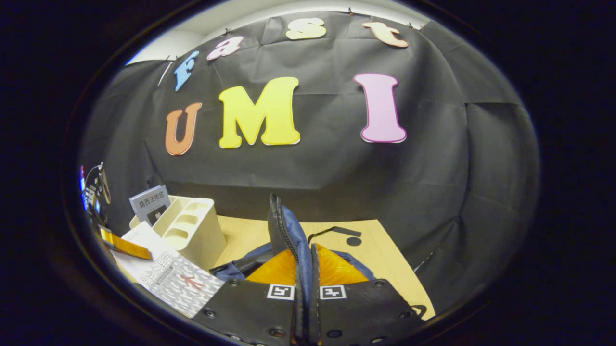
Question: Camera-wise, the point at x=381, y=275 or the point at x=362, y=95, which is closer?
Answer: The point at x=381, y=275

Question: Depth reading at the point at x=263, y=233? (in mm)
Answer: Approximately 575 millimetres

Question: Measure how much further back the point at x=242, y=144 is relative to the point at x=207, y=236. (in mm)
Answer: Approximately 206 millimetres

Question: What's the distance from my viewpoint to the point at x=374, y=135? (in mm)
Answer: Approximately 467 millimetres

Question: What is the depth value of the point at x=289, y=277? (in mm)
Answer: Approximately 86 millimetres

Question: Please give distance of the point at x=381, y=275 from the point at x=362, y=95. (in mm)
Answer: Approximately 656 millimetres

